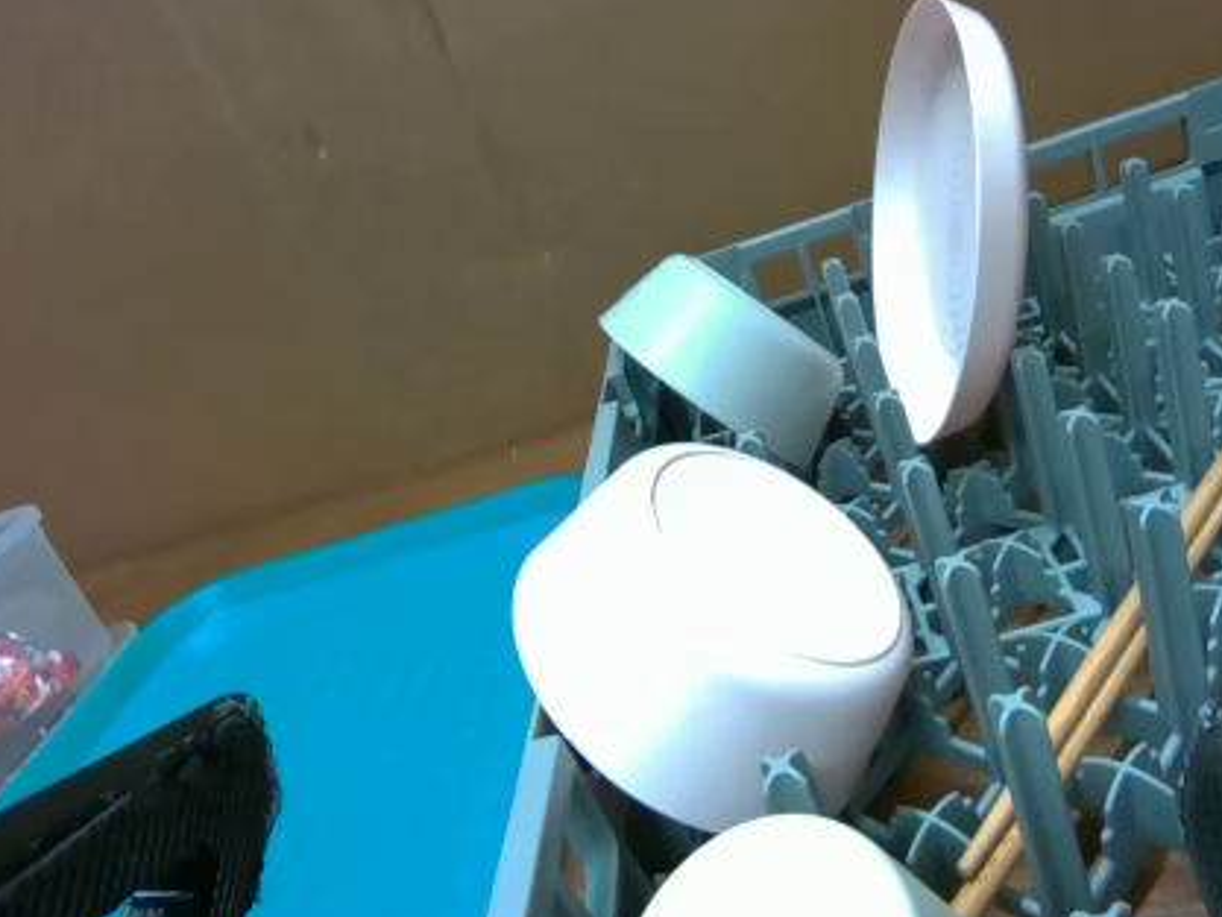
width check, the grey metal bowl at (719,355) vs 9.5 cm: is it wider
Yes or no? no
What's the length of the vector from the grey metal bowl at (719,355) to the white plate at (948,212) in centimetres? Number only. 13.4
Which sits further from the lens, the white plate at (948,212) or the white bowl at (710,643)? white plate
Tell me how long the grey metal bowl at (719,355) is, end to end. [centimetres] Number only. 10.3
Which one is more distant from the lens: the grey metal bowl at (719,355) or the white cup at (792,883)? grey metal bowl
